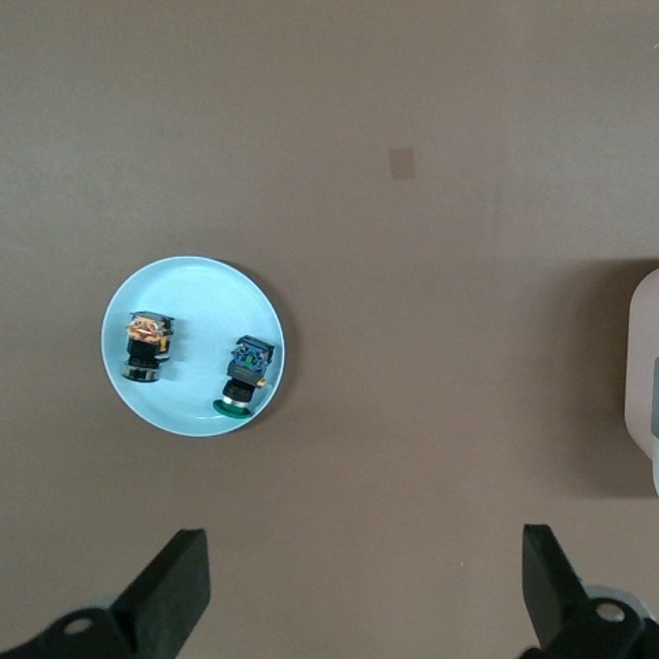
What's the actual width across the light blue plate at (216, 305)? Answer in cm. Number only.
18.3
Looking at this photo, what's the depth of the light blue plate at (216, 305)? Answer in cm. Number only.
53.8
